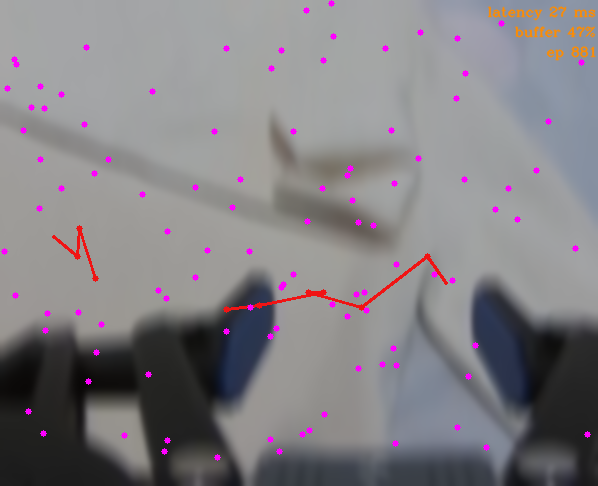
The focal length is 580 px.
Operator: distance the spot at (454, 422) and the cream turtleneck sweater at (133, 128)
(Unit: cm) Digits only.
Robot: 23.4
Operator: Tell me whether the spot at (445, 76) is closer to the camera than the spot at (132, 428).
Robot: no
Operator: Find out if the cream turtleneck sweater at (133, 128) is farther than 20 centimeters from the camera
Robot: yes
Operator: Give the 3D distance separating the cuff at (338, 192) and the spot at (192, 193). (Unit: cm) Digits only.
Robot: 7.9
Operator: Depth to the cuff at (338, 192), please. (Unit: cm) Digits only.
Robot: 29.9
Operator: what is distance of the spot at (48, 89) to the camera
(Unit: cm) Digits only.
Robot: 33.2
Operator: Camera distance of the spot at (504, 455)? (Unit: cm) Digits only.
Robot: 27.4
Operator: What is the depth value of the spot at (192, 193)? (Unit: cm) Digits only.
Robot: 31.6
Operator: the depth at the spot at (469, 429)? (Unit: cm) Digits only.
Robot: 28.0
